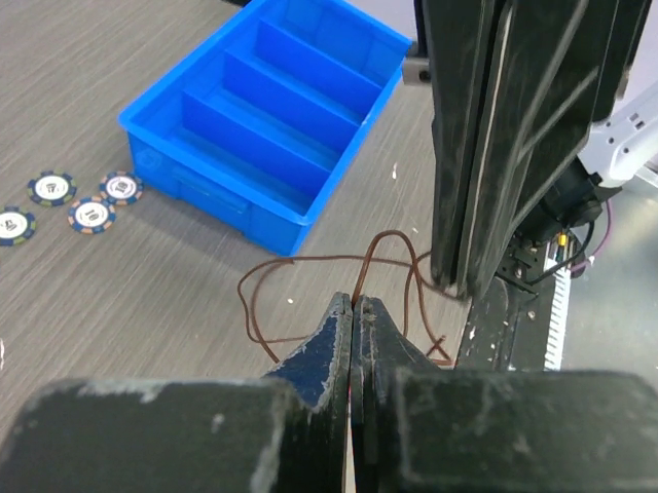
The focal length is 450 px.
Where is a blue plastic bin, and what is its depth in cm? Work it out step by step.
Pixel: (247, 127)
Edge pixels: (187, 57), (354, 156)
Size in the image = sqrt((354 - 187)^2 + (156 - 57)^2) = 194 px
Physical size: about 20.0 cm
Distance = focal length * physical size / size in the image = 450 * 20.0 / 194 = 46.4 cm
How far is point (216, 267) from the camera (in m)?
0.449
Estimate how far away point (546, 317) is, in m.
0.558
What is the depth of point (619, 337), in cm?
58.5
